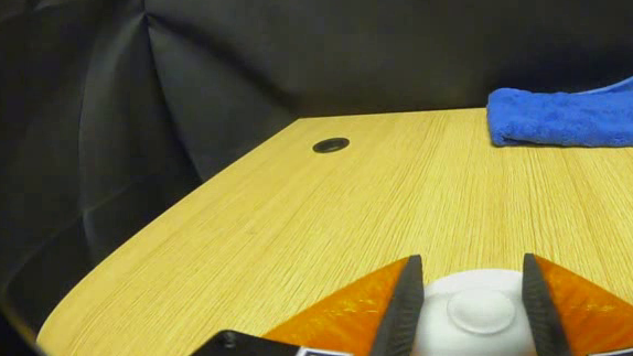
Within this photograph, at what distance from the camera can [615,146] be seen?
0.293m

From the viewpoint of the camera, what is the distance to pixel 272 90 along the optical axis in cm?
63.9

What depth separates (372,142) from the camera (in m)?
0.493

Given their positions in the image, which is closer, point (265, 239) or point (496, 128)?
point (265, 239)

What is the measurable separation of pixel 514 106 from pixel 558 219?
247 millimetres

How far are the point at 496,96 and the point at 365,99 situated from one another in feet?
0.725

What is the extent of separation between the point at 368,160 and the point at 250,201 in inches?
6.32

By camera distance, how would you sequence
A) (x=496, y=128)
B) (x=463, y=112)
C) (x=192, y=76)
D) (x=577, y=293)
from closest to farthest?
(x=577, y=293) → (x=496, y=128) → (x=463, y=112) → (x=192, y=76)

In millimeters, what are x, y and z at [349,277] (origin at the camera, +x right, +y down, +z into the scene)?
(19, 83, 256)

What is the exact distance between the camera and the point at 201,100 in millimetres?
673

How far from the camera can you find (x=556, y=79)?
0.416 meters

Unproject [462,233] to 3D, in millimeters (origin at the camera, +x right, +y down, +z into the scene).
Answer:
(113, 53, 264)

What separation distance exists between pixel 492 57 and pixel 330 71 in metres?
0.268

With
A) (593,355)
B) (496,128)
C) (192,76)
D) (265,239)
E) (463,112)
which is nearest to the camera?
(593,355)

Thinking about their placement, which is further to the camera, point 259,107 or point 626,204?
point 259,107

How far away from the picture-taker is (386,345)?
9.7 centimetres

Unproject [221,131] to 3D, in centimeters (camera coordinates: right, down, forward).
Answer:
(-20.1, -9.5, 70.9)

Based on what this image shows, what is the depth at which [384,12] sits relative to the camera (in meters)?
0.467

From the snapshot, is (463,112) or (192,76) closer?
(463,112)

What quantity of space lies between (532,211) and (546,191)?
0.127 feet

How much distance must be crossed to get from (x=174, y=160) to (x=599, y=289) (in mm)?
732

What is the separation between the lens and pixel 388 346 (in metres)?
0.097

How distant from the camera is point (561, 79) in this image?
1.349 ft
